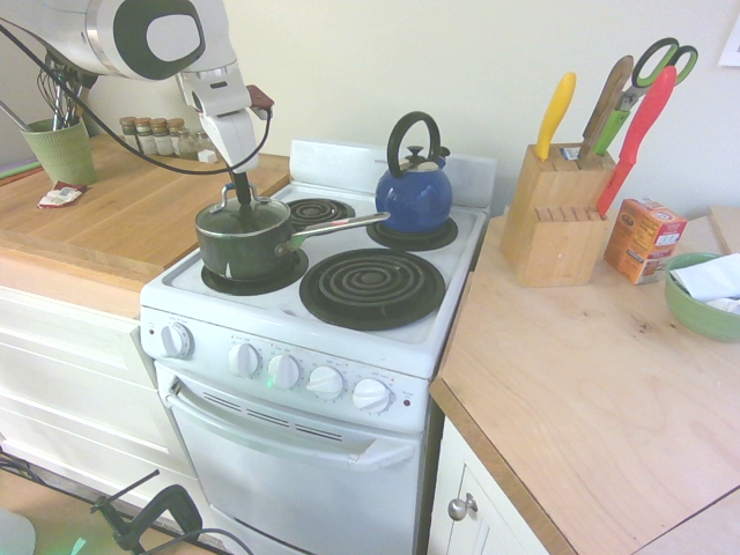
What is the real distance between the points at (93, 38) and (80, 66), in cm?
7.7
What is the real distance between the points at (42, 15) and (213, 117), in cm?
19.9
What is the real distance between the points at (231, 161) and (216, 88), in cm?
9.1
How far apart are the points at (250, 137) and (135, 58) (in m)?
0.153
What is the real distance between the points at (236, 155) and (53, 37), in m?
0.231
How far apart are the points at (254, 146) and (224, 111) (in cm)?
5.6
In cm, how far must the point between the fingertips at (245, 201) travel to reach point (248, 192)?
2.4
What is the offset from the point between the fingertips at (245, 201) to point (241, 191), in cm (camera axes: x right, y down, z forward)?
0.0, -1.2, -2.6
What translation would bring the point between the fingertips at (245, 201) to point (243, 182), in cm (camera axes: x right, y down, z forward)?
0.6, -2.5, -3.6
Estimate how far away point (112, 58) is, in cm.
49.1
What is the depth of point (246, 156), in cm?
60.3
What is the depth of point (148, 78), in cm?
51.4
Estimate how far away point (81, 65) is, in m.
0.538
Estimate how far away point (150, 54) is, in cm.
48.9
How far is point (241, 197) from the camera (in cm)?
72.8
